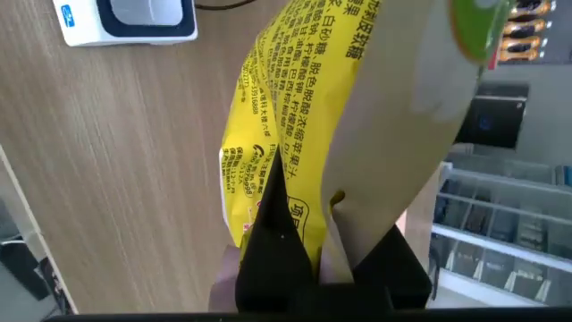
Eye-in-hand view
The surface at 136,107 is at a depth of 34.9 cm.
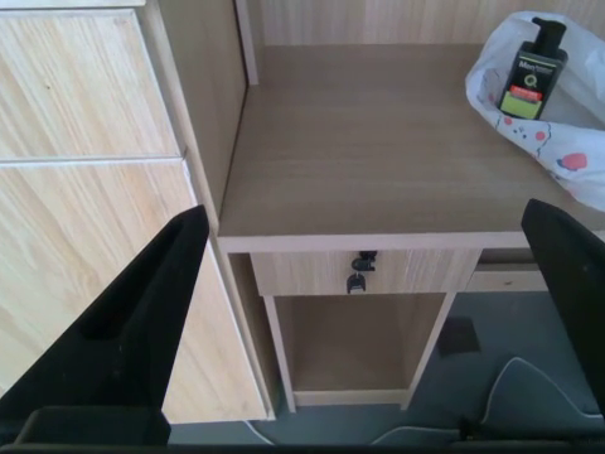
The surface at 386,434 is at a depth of 98.5 cm.
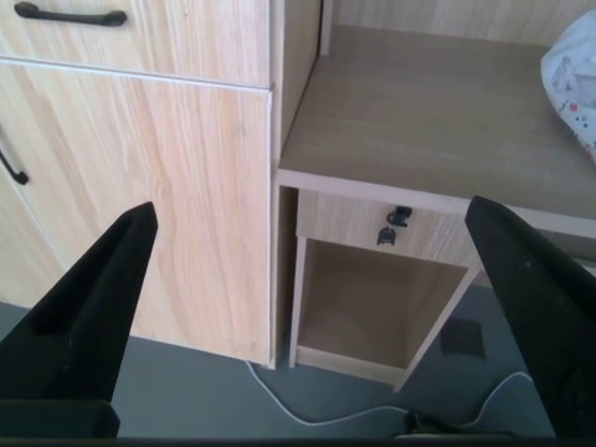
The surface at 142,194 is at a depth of 63.9 cm.
